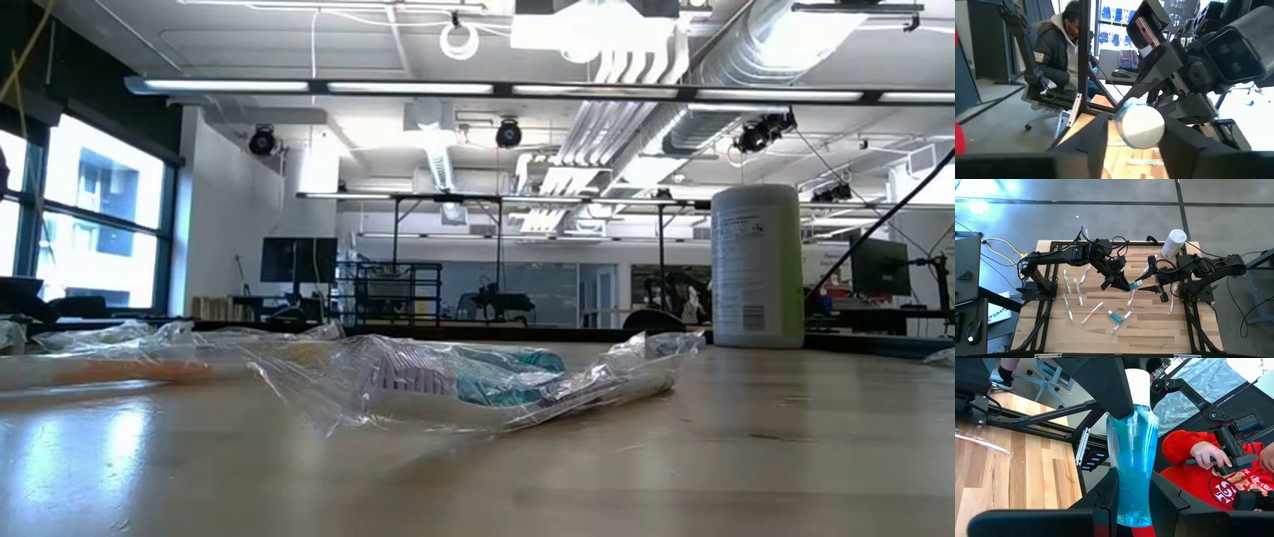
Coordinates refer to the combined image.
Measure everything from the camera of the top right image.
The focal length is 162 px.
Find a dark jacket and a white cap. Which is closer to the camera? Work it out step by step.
Dark jacket: at (1057, 55), depth ≈ 129.7 cm
White cap: at (1142, 126), depth ≈ 7.9 cm
Comparison: 7.9 < 129.7
Closer: white cap
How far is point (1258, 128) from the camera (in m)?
2.314
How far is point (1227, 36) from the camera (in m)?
0.133
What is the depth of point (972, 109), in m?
1.875
